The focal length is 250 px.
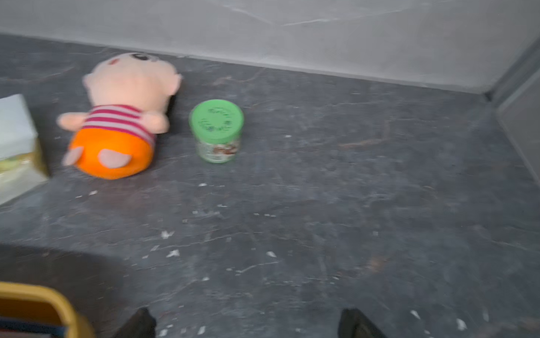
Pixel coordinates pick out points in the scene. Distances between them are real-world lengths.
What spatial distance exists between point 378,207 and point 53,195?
1.362 ft

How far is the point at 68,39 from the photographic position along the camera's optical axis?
0.47 metres

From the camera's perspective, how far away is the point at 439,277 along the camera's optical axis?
0.990 feet

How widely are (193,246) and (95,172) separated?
13.6cm

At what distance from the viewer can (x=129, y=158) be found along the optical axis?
271 millimetres

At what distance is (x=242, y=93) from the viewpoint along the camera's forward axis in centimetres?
44.0

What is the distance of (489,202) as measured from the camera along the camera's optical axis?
0.38 m

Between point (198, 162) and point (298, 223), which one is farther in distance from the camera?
point (198, 162)

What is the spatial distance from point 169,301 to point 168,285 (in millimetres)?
15

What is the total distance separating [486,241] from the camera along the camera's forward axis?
1.107 feet

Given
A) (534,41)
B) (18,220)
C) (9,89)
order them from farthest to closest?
(534,41) → (9,89) → (18,220)

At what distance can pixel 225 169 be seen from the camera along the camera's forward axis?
34.4 cm

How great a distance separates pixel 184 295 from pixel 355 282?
188mm

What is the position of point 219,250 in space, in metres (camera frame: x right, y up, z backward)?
(-0.059, -0.087, -0.281)

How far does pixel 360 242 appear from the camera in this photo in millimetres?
312

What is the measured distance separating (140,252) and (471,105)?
61.3 cm

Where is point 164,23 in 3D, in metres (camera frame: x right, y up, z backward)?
(-0.199, 0.252, -0.462)

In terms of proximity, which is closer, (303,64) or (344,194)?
(344,194)

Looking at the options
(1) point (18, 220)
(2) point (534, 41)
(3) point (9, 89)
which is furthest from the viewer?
(2) point (534, 41)

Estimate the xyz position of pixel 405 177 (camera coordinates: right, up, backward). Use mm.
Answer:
(198, -12, -381)

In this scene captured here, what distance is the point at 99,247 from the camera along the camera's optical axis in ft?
0.87

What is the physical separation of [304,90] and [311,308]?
1.109 ft

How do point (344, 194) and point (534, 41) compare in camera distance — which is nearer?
point (344, 194)
